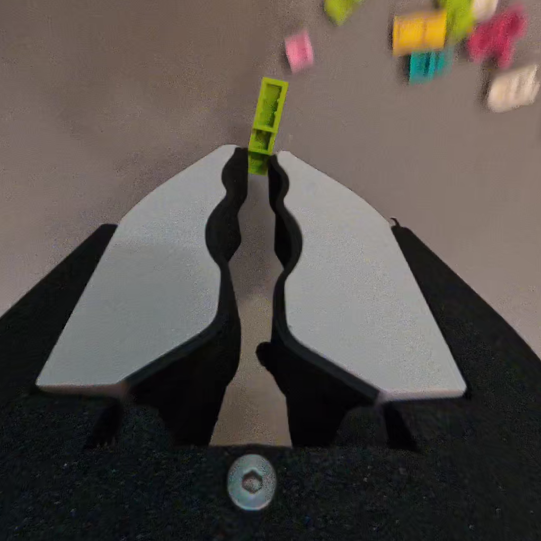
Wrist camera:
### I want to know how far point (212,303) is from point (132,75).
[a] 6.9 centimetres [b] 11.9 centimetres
b

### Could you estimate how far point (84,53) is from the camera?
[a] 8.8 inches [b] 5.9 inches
b

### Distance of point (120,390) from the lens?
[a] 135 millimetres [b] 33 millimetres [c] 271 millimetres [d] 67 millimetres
d

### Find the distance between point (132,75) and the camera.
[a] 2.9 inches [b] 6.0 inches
b

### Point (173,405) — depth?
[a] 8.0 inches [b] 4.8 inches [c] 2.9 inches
c

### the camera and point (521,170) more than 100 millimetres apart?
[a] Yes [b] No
a

